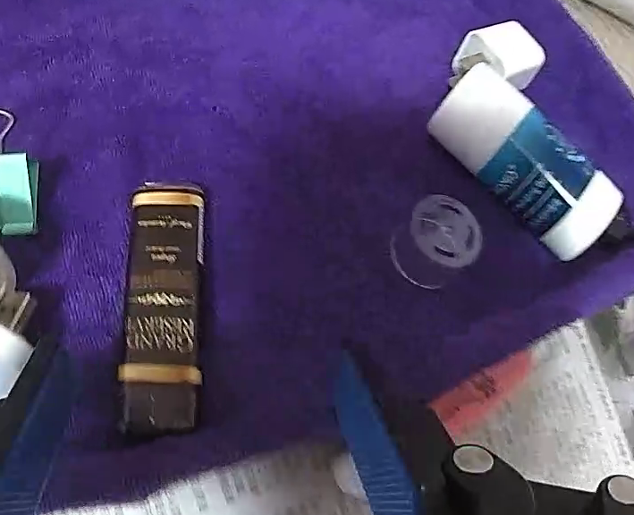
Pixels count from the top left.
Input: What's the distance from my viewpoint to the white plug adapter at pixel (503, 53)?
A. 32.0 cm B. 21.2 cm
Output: B
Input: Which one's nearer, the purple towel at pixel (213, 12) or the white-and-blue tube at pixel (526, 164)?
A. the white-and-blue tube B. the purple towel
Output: A
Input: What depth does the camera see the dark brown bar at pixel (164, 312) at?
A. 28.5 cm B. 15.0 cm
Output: B
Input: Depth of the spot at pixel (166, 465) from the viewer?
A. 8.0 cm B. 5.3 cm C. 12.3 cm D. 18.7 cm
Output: C
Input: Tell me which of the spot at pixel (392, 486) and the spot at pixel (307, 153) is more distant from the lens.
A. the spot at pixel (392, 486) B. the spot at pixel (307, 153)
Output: B
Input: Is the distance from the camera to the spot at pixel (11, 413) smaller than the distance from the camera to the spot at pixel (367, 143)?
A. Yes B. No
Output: A
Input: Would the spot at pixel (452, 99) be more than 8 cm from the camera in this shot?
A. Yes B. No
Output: A
